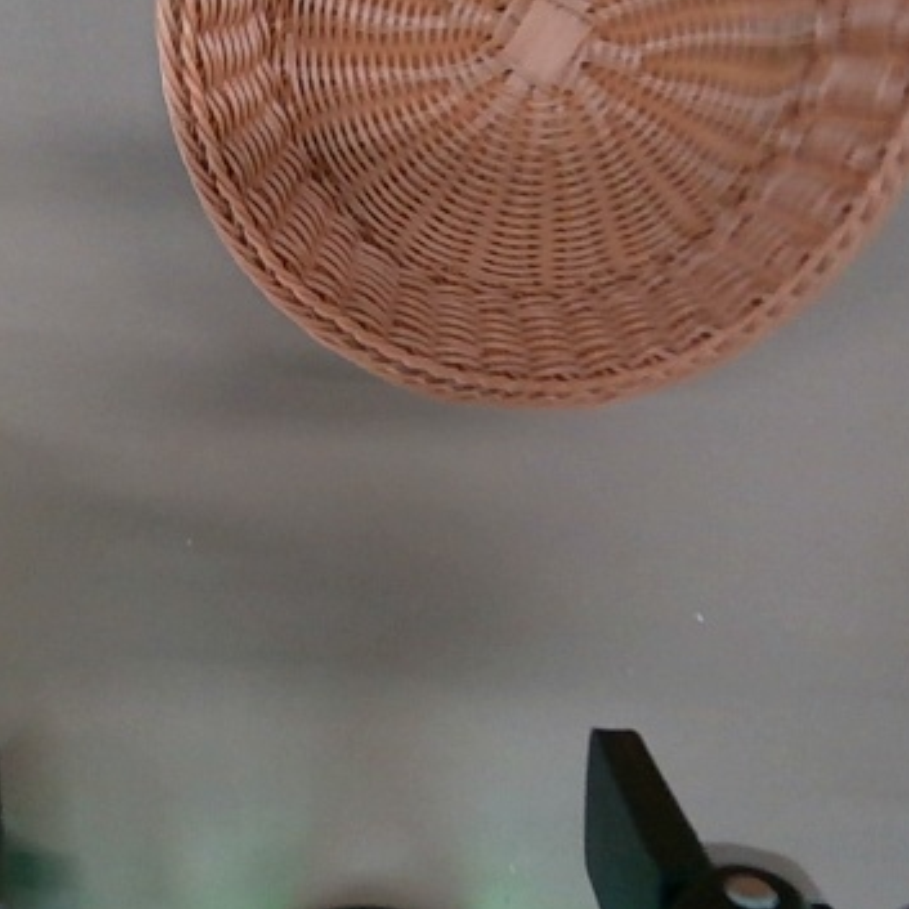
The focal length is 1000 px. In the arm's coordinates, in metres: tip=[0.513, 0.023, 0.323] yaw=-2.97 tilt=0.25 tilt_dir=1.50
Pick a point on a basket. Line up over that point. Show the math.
Basket: at (554, 81)
Going straight down, the gripper lands at: (385, 262)
Offset right in the image: about 0.071 m
Offset up in the image: about 0.077 m
Image right, in the arm's axes = (cos(yaw), sin(yaw)) = (cos(-2.97), sin(-2.97)) = (-0.985, -0.171)
Image up, in the arm's axes = (-sin(yaw), cos(yaw)) = (0.171, -0.985)
Move = offset right * image right + offset up * image up = 0.071 * (-0.985, -0.171) + 0.077 * (0.171, -0.985) = (-0.057, -0.088) m
Target = tip + move = (0.513, 0.023) + (-0.057, -0.088) = (0.456, -0.065) m
Distance to move = sqrt((-0.057)^2 + (-0.088)^2) = 0.105 m
Lined up before the move (within 0.02 m)? 0.105 >= 0.02, so no
